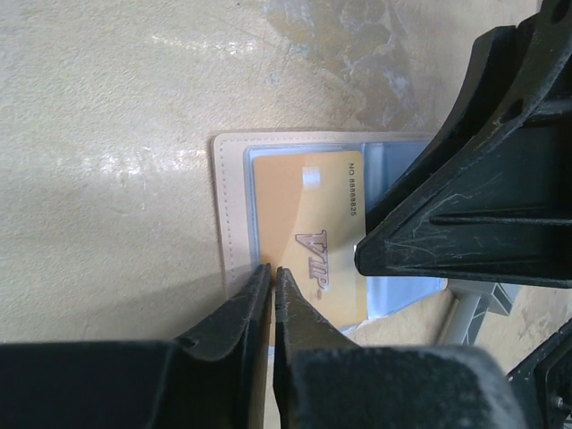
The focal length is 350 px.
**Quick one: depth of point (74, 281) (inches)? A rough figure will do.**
5 inches

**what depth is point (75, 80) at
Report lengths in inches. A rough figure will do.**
4 inches

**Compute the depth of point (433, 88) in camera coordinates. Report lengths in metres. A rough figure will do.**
0.22 metres

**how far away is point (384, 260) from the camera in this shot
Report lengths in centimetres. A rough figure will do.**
14 centimetres

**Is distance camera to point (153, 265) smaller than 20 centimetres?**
Yes

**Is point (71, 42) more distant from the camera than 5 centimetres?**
Yes

